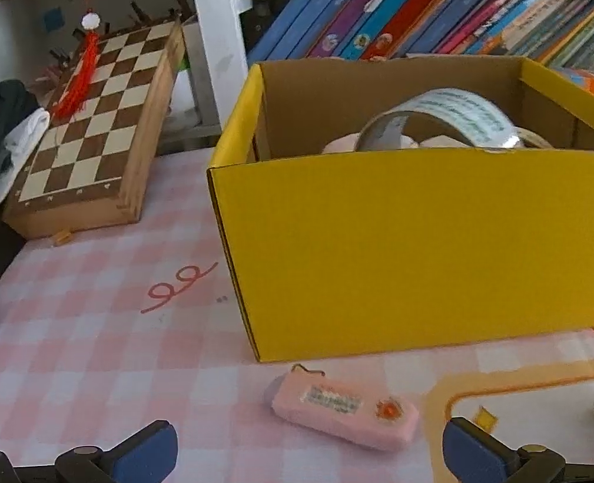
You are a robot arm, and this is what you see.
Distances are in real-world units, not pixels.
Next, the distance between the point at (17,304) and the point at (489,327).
It's about 35.1 centimetres.

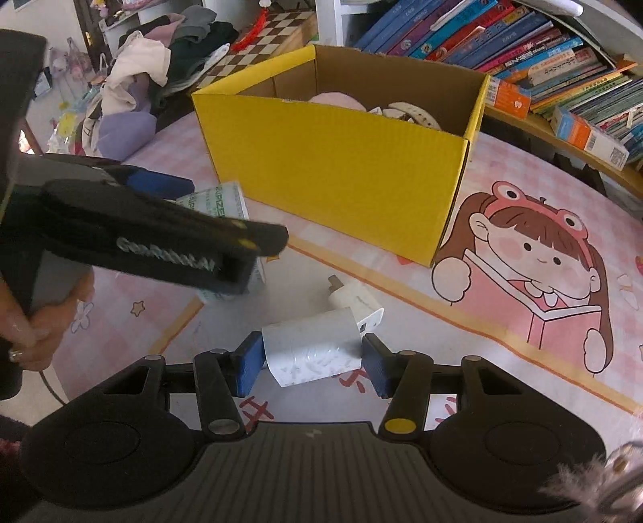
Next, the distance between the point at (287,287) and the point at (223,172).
It's about 14.9 centimetres.

